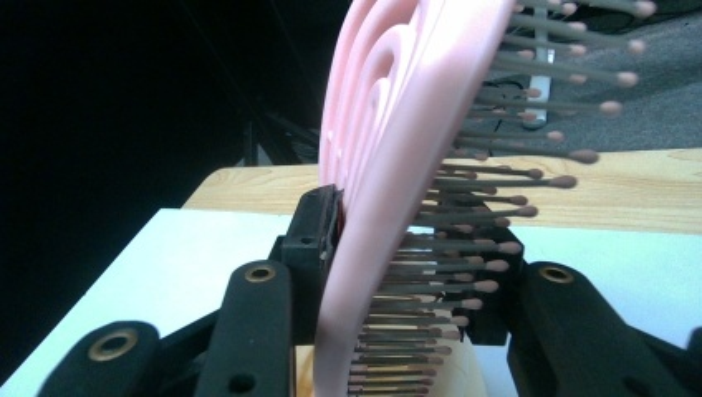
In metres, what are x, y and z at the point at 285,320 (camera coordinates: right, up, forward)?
(-0.010, -0.020, 0.058)

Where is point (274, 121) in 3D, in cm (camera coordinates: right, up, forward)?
(-29.3, 29.4, 138.4)

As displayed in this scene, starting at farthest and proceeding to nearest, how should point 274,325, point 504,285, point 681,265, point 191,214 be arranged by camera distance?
point 191,214 → point 681,265 → point 504,285 → point 274,325

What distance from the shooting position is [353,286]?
0.063 m

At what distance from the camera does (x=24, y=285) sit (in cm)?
85.0

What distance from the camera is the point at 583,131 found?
110.7cm

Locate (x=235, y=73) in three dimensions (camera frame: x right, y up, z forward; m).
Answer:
(-0.386, 0.420, 1.211)

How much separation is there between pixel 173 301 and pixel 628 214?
0.369m

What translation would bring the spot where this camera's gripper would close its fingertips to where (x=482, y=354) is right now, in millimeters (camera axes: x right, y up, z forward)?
(64, -80, 85)

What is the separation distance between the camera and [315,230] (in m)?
0.083

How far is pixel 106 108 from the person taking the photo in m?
0.977

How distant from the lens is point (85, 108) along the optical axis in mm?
932

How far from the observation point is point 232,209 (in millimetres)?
431

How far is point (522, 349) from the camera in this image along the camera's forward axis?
6.8cm

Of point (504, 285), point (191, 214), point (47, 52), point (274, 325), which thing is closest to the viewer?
point (274, 325)

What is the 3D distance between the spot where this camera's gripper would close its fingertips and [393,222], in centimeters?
5.4

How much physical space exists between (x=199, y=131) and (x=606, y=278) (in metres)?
1.254

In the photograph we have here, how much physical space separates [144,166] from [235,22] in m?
0.537

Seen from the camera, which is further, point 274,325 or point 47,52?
point 47,52

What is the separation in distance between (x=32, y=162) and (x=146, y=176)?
0.273 metres

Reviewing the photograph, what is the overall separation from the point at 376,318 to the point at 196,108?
1287mm

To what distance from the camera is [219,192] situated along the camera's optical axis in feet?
1.542

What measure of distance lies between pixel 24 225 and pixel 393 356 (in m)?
1.091

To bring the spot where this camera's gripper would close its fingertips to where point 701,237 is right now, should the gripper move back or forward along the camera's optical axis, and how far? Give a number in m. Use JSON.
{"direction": "forward", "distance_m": 0.087}

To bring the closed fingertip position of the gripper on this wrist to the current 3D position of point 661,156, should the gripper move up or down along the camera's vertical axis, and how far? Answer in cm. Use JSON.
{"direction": "up", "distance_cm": 3.8}

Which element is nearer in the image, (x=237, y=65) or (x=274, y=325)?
(x=274, y=325)

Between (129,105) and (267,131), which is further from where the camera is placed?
(267,131)
